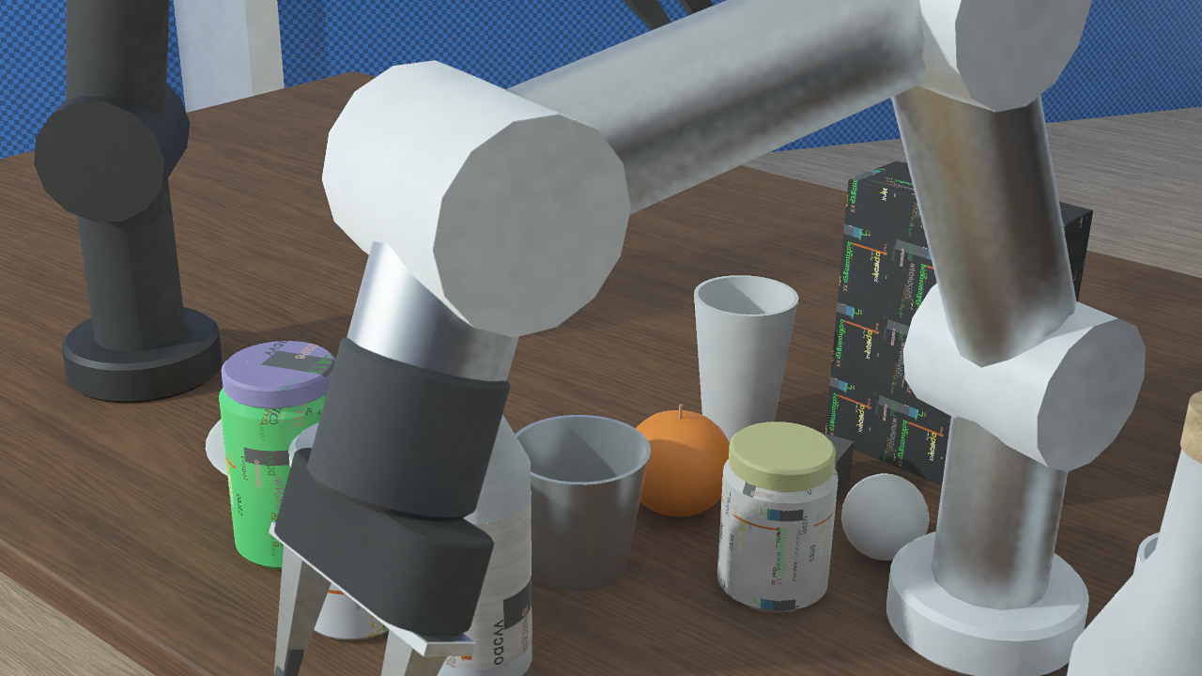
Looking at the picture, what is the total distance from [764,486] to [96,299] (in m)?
0.581

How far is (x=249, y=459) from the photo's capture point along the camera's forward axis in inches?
34.95

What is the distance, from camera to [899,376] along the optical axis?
1.031 metres

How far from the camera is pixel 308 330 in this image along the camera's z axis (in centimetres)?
126.3

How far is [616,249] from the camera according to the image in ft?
1.891

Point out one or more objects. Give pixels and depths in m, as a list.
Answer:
- cup [743,347]: 1.046 m
- jar [777,516]: 0.855 m

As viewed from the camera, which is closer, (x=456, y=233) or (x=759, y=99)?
(x=456, y=233)

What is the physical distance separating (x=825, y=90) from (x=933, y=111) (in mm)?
86

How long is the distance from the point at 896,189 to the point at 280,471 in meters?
0.458

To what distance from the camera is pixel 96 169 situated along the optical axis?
1059 millimetres

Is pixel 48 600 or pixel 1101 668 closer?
pixel 1101 668

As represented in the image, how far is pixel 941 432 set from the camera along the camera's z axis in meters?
1.020

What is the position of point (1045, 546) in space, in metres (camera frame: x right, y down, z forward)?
(0.258, 0.121, 0.828)

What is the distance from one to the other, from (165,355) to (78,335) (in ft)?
0.289

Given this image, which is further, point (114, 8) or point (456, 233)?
point (114, 8)

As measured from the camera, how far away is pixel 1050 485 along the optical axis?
0.808 meters

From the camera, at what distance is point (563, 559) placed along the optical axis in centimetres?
89.4

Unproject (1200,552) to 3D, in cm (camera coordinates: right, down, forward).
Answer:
(21.2, 7.6, 50.4)
